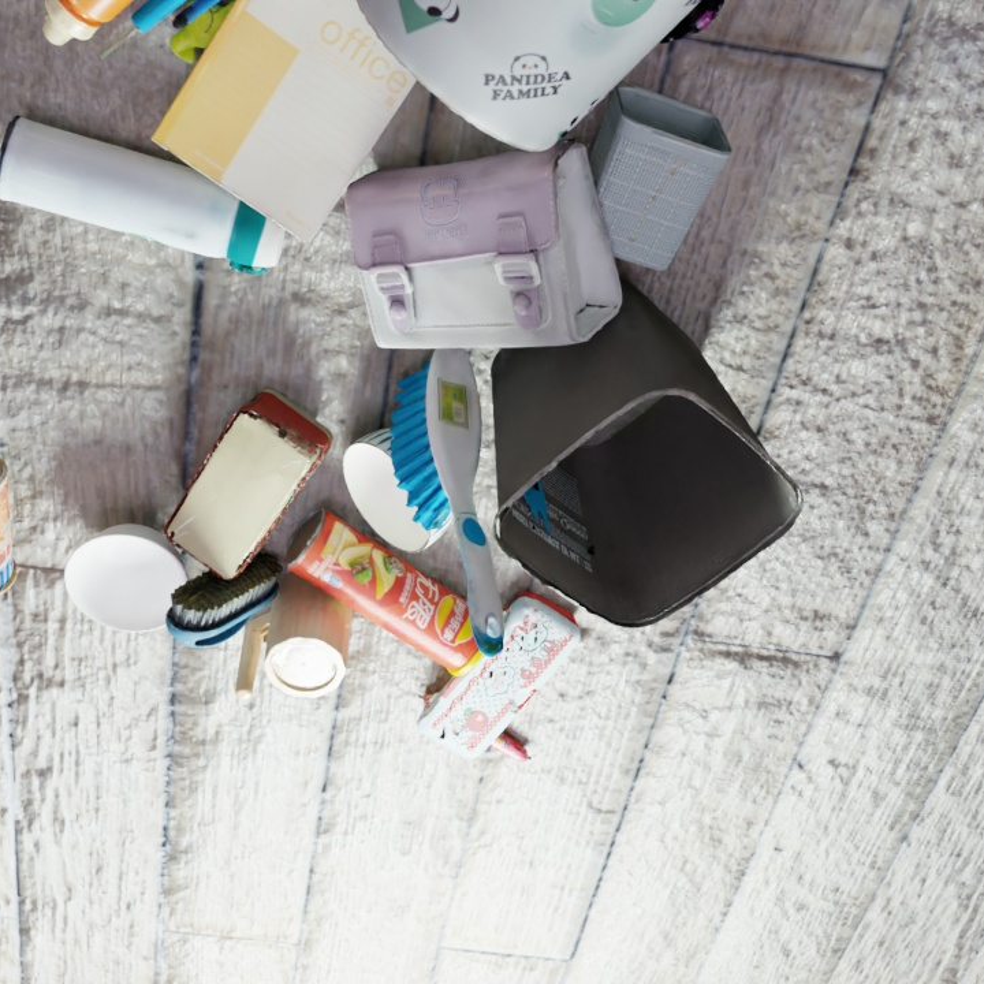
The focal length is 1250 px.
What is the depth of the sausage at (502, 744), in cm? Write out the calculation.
Edge pixels: (421, 697), (530, 757)
True size parallel to the image plane ≈ 13.6 cm
Apparent size = √((530 − 421)² + (757 − 697)²) = 124 px
Depth = focal length × true size / apparent size = 1250 × 13.6 / 124 = 137.1 cm
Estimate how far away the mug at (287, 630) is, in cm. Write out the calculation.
Edge pixels: (290, 571), (290, 695)
True size parallel to the image plane ≈ 12.2 cm
Apparent size = 695 − 571 = 124 px
Depth = focal length × true size / apparent size = 1250 × 12.2 / 124 = 123.0 cm
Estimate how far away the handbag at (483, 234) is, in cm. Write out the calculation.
Edge pixels: (350, 246), (611, 246)
True size parallel to the image plane ≈ 20.3 cm
Apparent size = 611 − 350 = 261 px
Depth = focal length × true size / apparent size = 1250 × 20.3 / 261 = 97.2 cm
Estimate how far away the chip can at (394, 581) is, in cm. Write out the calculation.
Edge pixels: (293, 534), (479, 655)
True size parallel to the image plane ≈ 21.7 cm
Apparent size = √((479 − 293)² + (655 − 534)²) = 222 px
Depth = focal length × true size / apparent size = 1250 × 21.7 / 222 = 122.2 cm
